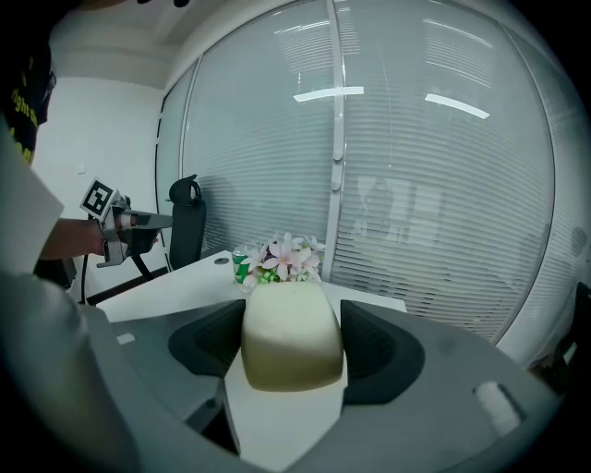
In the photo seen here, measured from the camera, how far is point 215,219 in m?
0.77

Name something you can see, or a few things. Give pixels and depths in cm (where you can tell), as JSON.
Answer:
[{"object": "green can", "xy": [239, 266]}, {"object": "pale cream bun", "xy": [291, 333], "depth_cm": 6.4}]

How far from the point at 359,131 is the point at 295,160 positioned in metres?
0.24

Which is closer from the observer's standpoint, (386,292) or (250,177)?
(386,292)

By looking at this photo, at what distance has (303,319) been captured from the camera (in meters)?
0.07

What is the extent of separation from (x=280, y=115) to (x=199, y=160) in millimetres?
606

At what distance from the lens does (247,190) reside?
0.61m

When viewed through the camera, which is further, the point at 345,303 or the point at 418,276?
the point at 418,276

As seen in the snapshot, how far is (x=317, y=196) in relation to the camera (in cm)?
48.1

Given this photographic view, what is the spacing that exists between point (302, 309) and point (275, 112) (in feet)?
2.21

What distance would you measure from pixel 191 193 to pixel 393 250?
43.62 inches

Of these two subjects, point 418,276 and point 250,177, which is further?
point 250,177

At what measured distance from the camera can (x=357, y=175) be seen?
1.323 ft

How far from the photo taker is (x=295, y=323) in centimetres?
6.8

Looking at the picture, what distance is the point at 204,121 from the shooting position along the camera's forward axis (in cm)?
63.5

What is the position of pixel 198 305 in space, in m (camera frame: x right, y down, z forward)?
(-0.269, 0.194, 0.315)

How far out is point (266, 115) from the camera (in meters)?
0.48

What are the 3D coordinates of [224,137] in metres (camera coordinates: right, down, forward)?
(-0.371, -0.513, 0.596)
